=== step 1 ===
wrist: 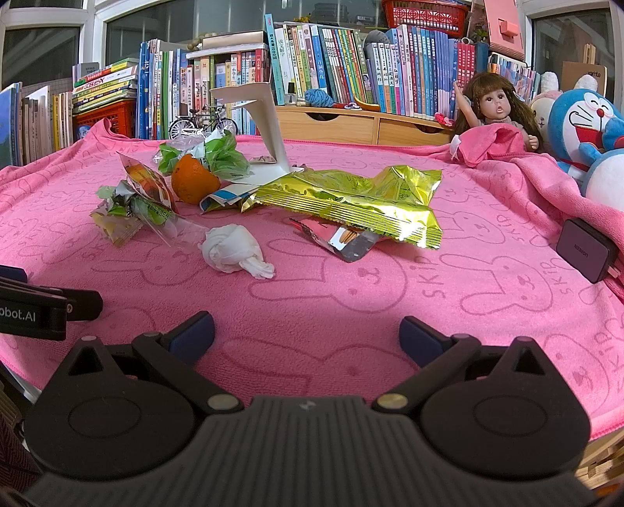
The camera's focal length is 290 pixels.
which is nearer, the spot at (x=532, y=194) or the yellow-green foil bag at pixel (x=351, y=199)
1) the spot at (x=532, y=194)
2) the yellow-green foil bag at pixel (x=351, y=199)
2
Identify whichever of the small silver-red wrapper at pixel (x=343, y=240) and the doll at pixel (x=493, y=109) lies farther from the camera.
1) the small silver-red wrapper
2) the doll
2
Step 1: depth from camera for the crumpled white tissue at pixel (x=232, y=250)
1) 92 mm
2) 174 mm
2
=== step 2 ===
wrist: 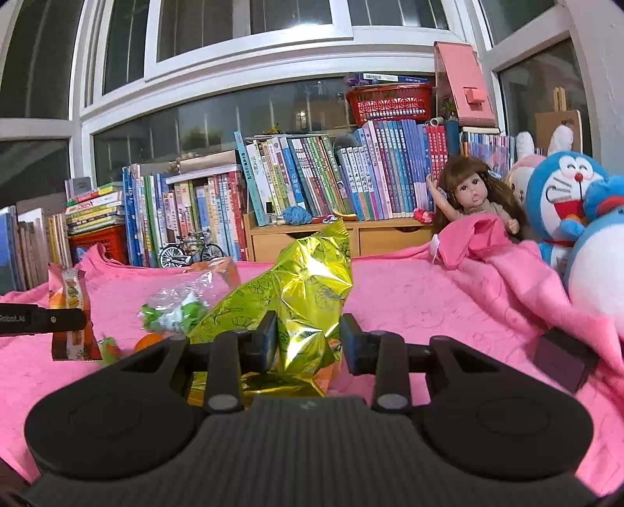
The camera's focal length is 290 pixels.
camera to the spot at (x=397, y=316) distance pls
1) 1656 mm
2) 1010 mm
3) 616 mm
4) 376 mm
4
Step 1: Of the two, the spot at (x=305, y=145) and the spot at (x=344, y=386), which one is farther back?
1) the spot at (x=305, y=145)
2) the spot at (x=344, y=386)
1
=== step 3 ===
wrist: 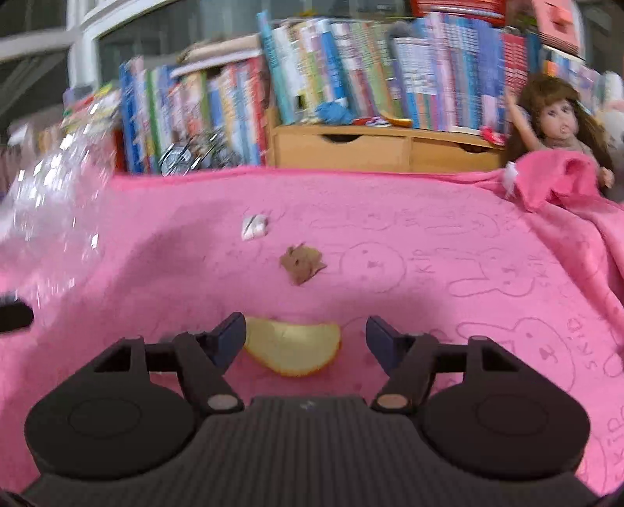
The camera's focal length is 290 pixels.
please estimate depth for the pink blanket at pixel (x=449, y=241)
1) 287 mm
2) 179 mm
1
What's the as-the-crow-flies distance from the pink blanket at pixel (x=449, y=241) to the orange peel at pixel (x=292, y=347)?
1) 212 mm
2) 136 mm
1
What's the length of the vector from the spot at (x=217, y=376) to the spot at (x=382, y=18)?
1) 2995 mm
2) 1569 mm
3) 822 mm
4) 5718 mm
3
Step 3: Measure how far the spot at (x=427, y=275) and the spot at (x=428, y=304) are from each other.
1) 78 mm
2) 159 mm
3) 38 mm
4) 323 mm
3
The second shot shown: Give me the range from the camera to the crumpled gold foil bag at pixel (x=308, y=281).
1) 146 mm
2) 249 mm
1
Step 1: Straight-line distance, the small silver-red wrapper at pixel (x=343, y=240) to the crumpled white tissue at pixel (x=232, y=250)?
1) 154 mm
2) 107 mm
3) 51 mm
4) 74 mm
4
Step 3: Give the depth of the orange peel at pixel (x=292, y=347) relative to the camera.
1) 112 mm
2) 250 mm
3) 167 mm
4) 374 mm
3
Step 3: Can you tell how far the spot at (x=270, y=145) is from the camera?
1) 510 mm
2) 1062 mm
1
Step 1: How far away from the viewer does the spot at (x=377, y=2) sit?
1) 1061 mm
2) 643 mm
2
